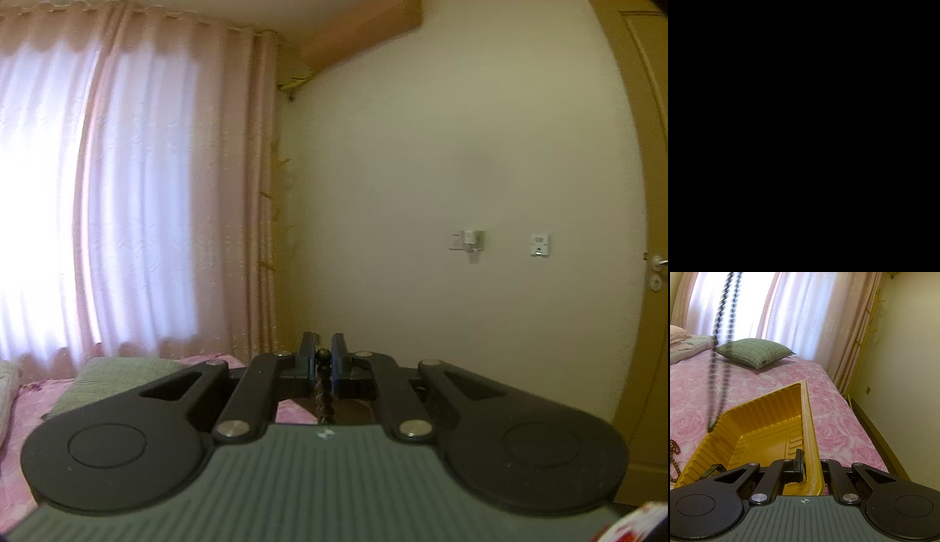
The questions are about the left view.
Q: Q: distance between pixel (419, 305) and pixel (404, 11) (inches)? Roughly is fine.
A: 62in.
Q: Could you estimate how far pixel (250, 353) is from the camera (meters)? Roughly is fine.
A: 1.97m.
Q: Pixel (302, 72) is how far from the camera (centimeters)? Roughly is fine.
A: 205cm.
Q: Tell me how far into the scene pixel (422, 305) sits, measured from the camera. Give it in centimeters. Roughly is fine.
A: 147cm.
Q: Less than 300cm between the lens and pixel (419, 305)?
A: Yep.
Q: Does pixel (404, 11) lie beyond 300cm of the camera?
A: Nope.
